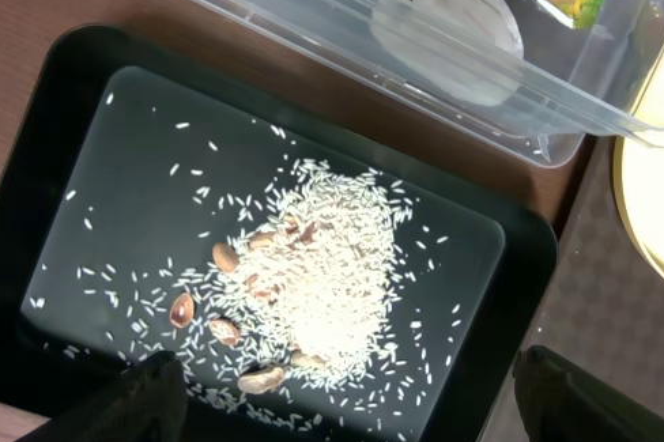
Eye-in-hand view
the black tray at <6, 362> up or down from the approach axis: down
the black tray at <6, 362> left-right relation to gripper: left
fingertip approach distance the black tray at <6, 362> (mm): 105
